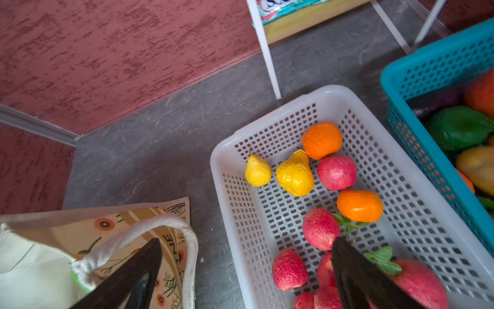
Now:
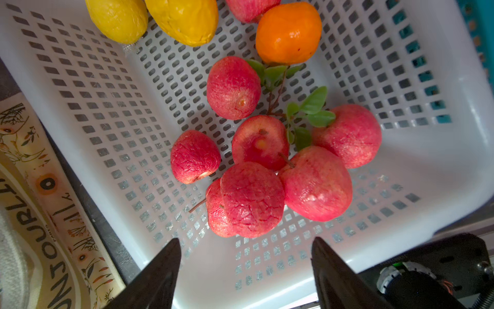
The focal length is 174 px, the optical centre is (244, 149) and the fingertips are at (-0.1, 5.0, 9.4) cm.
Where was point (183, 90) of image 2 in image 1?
[282, 217]
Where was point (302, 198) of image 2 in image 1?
out of view
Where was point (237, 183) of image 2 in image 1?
[333, 303]
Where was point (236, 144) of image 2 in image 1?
[324, 269]
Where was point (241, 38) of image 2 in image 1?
[326, 197]
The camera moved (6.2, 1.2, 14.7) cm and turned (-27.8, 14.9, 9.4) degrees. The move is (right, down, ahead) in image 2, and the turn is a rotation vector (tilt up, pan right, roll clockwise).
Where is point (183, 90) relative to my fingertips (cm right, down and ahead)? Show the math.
Same point in image 1: (282, 217)
Lens distortion: small
Without the rotation = (282, 217) rotated by (27.8, -14.9, -9.4) degrees = (238, 126)
Parallax in x = 238 - 183 = 55 px
Pixels from centre = 238 - 244 = -6 px
Depth = (focal length * move right - pixels from centre * move ahead) / parallax = (174 * 6.2 - (-6) * 14.7) / 55 = (1078.8 - (-88.2)) / 55 = 1167 / 55 = 21.2 cm
Right of the camera: about -7.4 cm
Down from the camera: about -6.8 cm
From the fingertips = (right, down, depth) - fingertips = (-7.4, -6.8, 21.2) - (-0.1, 5.0, 9.4) = (-7.3, -11.8, 11.8) cm
Between the fingers? no
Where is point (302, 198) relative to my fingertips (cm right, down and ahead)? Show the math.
Same point in image 1: out of view, so can't triangulate
Depth: about 13.5 cm
Right of the camera: about 4.6 cm
Down from the camera: about 3.6 cm
From the fingertips = (right, down, depth) - fingertips = (4.6, 3.6, 13.5) - (-0.1, 5.0, 9.4) = (4.7, -1.4, 4.1) cm
Between the fingers? no
